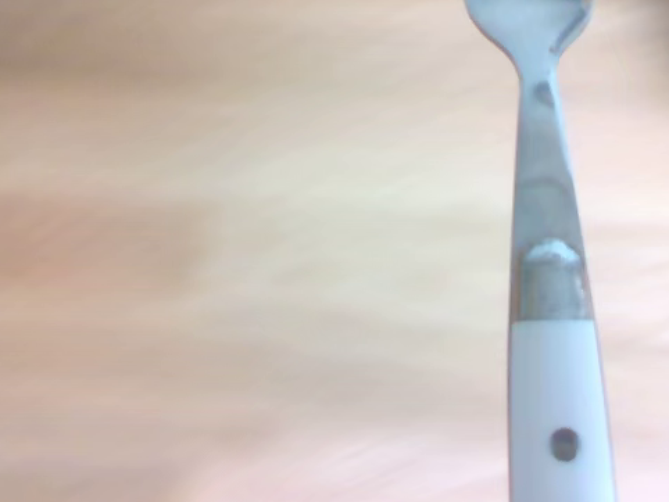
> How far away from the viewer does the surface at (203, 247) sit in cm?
36.0cm
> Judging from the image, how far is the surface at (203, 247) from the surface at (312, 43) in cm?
10.5cm
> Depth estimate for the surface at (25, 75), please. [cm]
38.4cm
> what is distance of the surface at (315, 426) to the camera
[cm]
33.7cm
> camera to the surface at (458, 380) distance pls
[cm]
33.7cm
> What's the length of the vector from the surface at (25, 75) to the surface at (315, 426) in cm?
20.7cm
